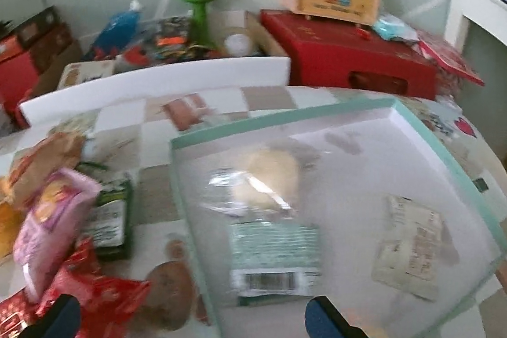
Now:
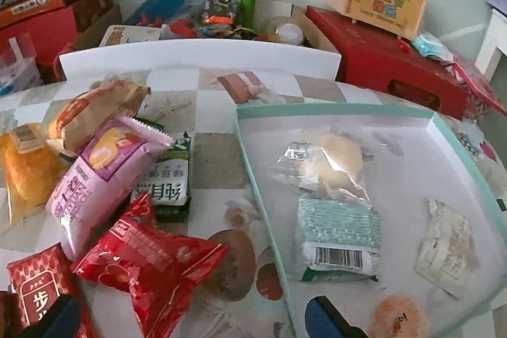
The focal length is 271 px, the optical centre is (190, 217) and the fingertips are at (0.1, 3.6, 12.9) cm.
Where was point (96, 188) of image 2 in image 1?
[44, 239]
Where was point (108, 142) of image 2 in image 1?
[48, 196]
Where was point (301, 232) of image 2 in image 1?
[231, 259]
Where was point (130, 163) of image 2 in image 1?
[67, 214]
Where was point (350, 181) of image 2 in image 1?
[276, 201]
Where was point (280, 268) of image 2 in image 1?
[207, 300]
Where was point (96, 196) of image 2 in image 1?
[45, 246]
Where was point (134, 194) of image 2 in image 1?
[79, 240]
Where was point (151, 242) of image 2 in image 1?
[81, 287]
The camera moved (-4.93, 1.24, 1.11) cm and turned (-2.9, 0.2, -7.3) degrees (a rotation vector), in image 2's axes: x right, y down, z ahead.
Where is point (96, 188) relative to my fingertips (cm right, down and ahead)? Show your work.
In image 1: (44, 239)
Lens distortion: too large to triangulate
Depth by eye ≈ 17.0 cm
Right of the camera ≈ -6.2 cm
Down from the camera ≈ -1.9 cm
From the fingertips = (right, down, depth) - fingertips = (-6.2, -1.9, 17.0) - (0.1, 3.6, 12.9) = (-6.3, -5.5, 4.1) cm
Between the fingers? no
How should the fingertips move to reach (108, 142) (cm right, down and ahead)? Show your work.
In image 1: (48, 196)
Lens distortion: too large to triangulate
Depth by eye ≈ 17.4 cm
Right of the camera ≈ -5.6 cm
Down from the camera ≈ -5.1 cm
From the fingertips = (right, down, depth) - fingertips = (-5.6, -5.1, 17.4) - (0.1, 3.6, 12.9) = (-5.7, -8.7, 4.5) cm
Between the fingers? no
